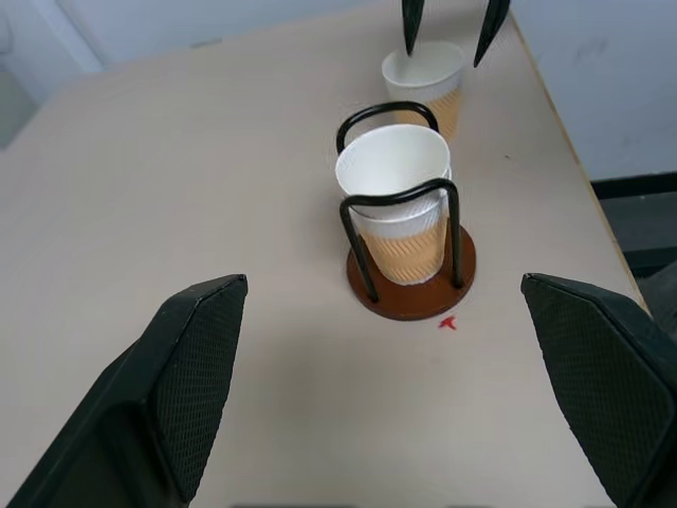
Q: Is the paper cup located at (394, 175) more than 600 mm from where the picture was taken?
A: no
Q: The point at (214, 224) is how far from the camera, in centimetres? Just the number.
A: 40.6
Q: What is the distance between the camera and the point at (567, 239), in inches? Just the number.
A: 12.2
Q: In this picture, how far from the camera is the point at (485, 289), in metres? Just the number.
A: 0.301
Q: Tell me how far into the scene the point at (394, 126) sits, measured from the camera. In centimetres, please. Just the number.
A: 27.2
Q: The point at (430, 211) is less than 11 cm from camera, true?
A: no
